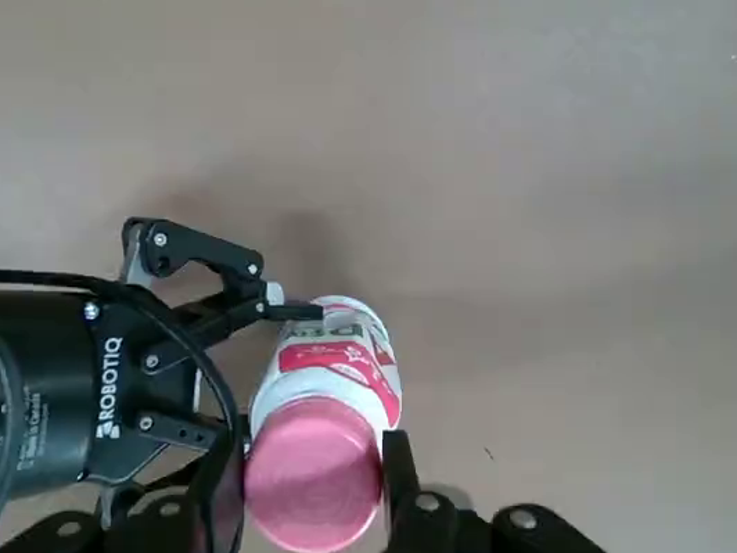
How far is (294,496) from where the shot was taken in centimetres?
14.8

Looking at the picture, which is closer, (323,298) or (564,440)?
(323,298)

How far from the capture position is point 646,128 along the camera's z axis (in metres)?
0.331

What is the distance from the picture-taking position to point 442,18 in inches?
12.60

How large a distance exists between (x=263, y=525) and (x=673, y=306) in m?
0.303

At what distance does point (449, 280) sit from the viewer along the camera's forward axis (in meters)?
0.342

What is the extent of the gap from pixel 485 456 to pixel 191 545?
0.292 m

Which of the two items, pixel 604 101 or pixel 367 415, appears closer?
pixel 367 415

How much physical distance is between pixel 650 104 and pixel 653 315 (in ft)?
0.429

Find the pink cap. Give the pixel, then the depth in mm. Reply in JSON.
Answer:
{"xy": [312, 477], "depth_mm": 148}

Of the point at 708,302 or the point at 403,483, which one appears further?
the point at 708,302

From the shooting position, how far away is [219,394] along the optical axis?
0.193 meters

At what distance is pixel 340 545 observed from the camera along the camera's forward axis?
0.488 feet

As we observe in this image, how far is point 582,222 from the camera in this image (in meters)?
0.339

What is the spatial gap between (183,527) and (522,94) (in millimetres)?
305

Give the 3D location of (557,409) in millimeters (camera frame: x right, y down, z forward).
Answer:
(123, 86, 356)

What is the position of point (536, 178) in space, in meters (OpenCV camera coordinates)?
(0.104, -0.061, 0.334)

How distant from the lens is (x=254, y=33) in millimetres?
320
